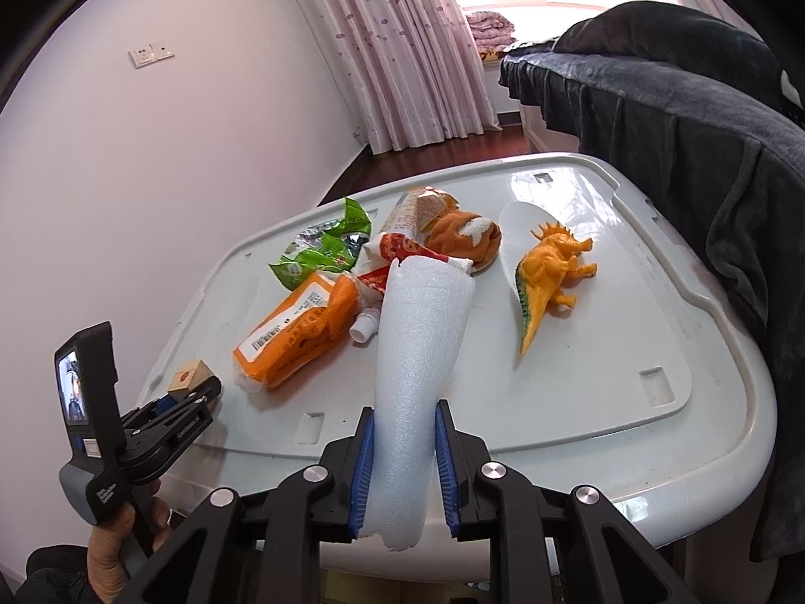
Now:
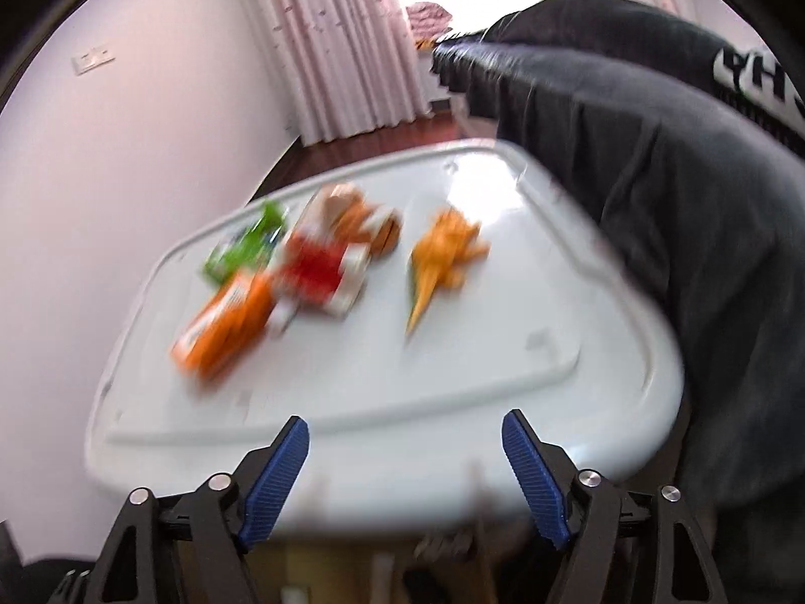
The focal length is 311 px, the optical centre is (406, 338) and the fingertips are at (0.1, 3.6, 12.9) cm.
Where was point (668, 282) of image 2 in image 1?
[767, 316]
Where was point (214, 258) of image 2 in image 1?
[288, 256]
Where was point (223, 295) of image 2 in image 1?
[298, 297]
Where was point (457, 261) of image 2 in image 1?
[567, 280]
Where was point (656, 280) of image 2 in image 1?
[760, 313]
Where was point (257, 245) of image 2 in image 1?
[337, 246]
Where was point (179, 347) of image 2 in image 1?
[243, 350]
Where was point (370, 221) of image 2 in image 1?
[469, 228]
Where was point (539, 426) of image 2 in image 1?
[648, 472]
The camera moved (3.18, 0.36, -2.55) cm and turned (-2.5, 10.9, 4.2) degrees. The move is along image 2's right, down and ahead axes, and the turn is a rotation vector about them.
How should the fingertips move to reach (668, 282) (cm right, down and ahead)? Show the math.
Match in image 1: (767, 316)
Lens distortion: too large to triangulate
Depth by eye ≈ 17.3 cm
Right of the camera ≈ 20.4 cm
Down from the camera ≈ -4.4 cm
Offset = (right, down, depth) − fingertips = (20.4, -4.4, 17.3) − (0.1, 3.6, 12.9) = (20.3, -8.0, 4.4) cm
If I closed now, would that point be between the fingertips? no
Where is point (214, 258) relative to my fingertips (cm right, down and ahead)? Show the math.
Match in image 1: (288, 256)
Lens distortion: too large to triangulate
Depth by eye ≈ 26.7 cm
Right of the camera ≈ -19.7 cm
Down from the camera ≈ -8.2 cm
Offset = (right, down, depth) − fingertips = (-19.7, -8.2, 26.7) − (0.1, 3.6, 12.9) = (-19.8, -11.8, 13.8) cm
If I closed now, would that point be between the fingertips? no
